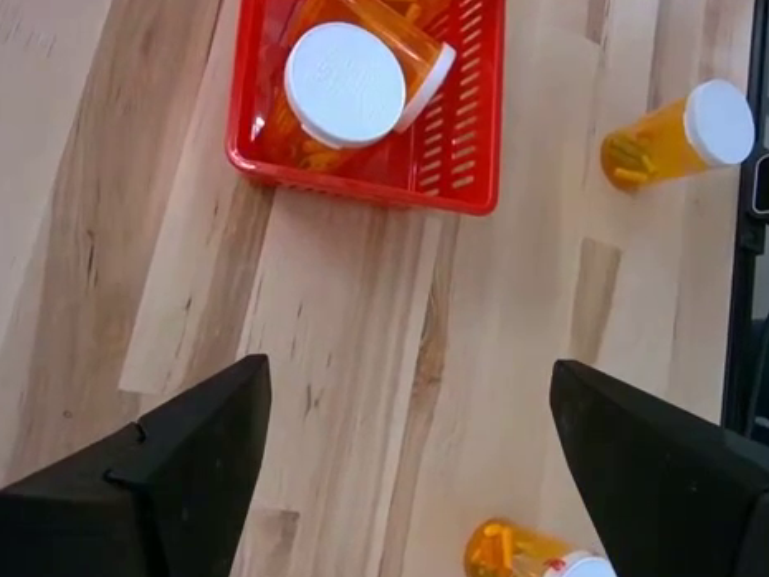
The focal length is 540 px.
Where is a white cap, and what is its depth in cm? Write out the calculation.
Position in the image: (343, 80)
Opposite edges: (285, 85), (404, 85)
Apparent size = 404 - 285 = 119 px
True size: about 4.5 cm
Distance = focal length * true size / apparent size = 540 * 4.5 / 119 = 20.4 cm
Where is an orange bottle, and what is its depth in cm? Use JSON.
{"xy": [424, 55], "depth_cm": 23.5}
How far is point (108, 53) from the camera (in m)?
0.228
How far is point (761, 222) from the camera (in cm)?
36.4
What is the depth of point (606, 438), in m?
0.090
